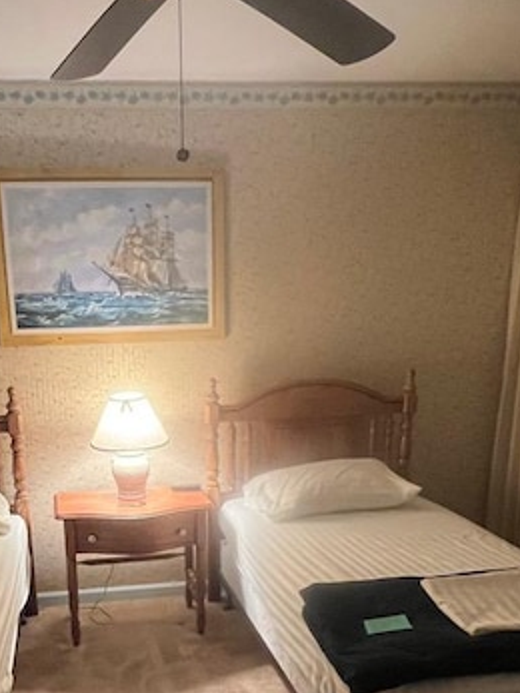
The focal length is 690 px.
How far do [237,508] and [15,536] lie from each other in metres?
1.04

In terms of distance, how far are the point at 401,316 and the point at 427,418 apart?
1.78 ft

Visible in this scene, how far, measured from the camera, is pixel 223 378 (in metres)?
3.51

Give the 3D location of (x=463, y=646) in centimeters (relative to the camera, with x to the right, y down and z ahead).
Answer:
(55, 82, 183)

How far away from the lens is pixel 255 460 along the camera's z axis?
3.46 m

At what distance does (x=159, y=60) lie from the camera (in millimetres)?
3074

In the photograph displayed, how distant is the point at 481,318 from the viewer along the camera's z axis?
12.6 feet

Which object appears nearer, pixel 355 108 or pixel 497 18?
pixel 497 18

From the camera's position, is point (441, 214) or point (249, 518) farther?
point (441, 214)

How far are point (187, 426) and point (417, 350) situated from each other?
4.05 feet

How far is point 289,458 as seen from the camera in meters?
3.53

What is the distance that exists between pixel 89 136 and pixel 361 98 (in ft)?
4.07

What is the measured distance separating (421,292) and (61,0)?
6.92 ft

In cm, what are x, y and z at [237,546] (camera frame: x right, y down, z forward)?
(-10, 92, 305)

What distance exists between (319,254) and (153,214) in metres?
0.82

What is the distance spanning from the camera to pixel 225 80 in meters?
3.42

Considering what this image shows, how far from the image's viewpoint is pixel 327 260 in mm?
3623

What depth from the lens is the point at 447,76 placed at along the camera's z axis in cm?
358

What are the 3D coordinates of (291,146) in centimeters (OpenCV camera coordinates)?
(11, -84, 356)

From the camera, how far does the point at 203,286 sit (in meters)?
3.44
